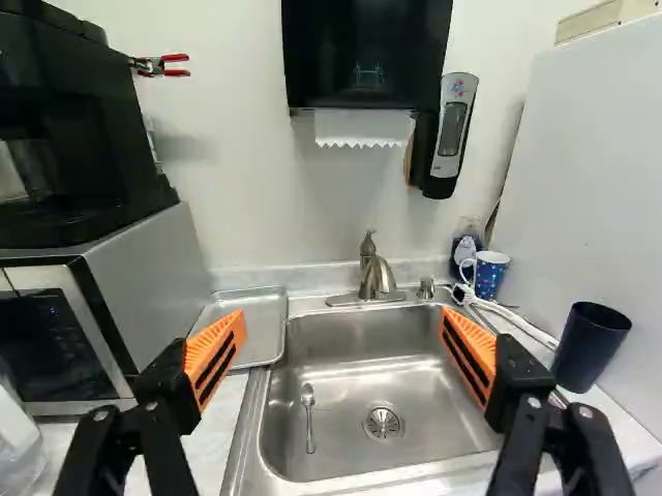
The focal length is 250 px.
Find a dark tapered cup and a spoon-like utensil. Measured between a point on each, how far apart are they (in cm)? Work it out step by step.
Dark tapered cup: pixel (591, 346), depth ≈ 43.6 cm
Spoon-like utensil: pixel (309, 416), depth ≈ 65.5 cm
Difference across the image ≈ 59.7 cm
Depth difference = 65.5 − 43.6 = 21.9 cm
Straight-line distance = √(difference across the image² + depth difference²) = √(59.7² + 21.9²) = 63.6 cm
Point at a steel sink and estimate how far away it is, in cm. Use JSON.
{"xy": [356, 414], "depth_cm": 67.0}
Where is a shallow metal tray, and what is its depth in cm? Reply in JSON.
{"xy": [252, 313], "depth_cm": 72.3}
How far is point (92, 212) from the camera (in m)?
0.40
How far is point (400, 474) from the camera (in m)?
0.37
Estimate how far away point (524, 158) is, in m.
0.66
